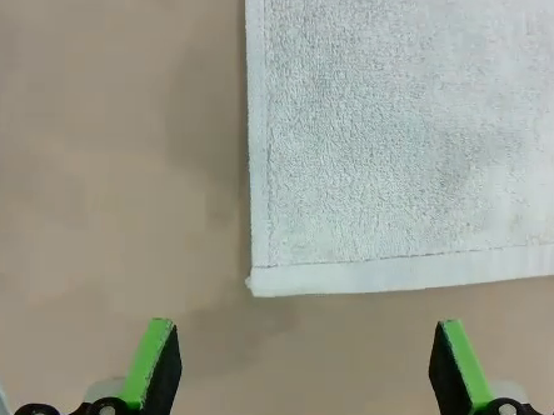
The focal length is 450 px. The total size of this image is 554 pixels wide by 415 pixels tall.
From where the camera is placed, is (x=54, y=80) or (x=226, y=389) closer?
(x=54, y=80)

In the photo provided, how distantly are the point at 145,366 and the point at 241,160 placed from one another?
9.3 cm

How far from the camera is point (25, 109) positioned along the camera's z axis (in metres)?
0.165

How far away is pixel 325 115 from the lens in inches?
6.84

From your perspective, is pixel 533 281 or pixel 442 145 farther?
pixel 533 281

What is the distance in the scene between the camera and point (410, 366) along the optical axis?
0.690 ft

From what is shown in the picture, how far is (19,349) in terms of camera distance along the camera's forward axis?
195mm

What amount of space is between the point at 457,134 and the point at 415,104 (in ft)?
0.075

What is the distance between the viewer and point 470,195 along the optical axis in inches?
7.34

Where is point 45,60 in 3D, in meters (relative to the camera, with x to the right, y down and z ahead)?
(-0.094, -0.058, 0.160)

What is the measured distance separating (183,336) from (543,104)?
19.5cm

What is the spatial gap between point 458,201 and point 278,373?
0.375 ft

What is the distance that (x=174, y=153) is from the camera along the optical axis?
174mm

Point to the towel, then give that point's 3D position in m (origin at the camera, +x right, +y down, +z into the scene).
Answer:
(468, 80), at (0.079, -0.053, 0.173)

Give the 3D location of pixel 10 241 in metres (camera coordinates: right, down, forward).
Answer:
(-0.120, 0.016, 0.179)

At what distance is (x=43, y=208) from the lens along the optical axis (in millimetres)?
176

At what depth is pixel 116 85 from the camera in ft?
0.542

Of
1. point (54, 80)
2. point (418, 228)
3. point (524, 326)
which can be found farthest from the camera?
point (524, 326)
